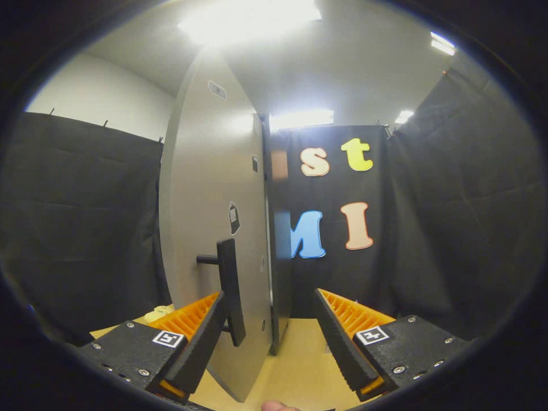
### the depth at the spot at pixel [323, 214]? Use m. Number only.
1.001

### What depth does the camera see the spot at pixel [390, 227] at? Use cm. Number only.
90.0

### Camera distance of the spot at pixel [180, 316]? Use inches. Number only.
3.5

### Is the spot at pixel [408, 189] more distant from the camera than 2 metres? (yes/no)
no

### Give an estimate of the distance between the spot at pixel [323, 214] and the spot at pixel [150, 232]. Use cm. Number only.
119.2

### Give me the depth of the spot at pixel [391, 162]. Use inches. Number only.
37.8

